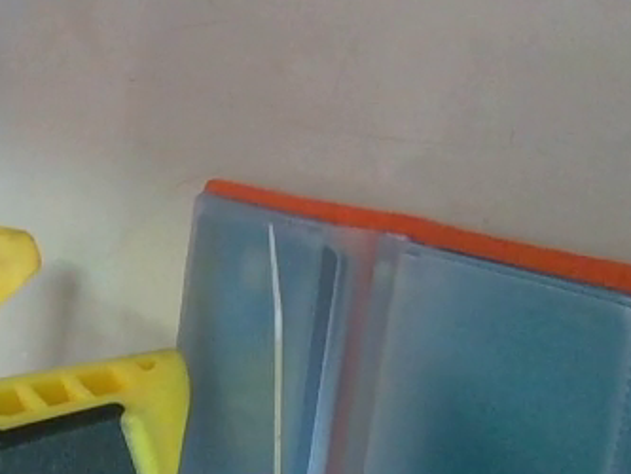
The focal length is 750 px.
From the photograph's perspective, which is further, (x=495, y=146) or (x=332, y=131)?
(x=332, y=131)

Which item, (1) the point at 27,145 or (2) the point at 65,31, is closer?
(2) the point at 65,31

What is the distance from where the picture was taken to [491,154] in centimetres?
15.6

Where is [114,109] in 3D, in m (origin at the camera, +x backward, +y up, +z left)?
(-0.256, 0.044, 0.070)

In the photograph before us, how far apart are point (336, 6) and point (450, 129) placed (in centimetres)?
4.7

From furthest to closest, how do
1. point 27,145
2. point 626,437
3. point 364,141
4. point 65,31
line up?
point 27,145 → point 65,31 → point 364,141 → point 626,437

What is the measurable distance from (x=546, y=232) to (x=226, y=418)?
106 millimetres

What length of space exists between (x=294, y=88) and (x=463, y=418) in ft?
0.306

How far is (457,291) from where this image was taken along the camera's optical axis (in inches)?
6.23

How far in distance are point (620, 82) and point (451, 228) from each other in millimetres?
44

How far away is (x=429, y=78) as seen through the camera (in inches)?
6.58

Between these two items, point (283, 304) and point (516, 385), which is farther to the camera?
point (283, 304)

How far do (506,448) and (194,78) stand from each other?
13.9cm

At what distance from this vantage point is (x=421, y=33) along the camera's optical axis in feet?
0.552

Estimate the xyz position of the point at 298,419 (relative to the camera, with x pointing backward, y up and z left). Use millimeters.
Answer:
(-185, -46, 4)

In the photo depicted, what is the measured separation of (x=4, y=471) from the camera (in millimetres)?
135

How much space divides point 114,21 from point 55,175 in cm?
6.7

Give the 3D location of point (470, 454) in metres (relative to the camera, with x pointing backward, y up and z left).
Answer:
(-0.155, -0.045, -0.032)

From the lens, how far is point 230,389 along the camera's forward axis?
20.8 centimetres

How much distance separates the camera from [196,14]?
22.4 centimetres

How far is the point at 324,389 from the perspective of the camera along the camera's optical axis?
18.0 cm

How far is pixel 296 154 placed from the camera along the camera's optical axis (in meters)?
0.195

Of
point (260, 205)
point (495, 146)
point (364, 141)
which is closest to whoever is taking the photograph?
point (495, 146)
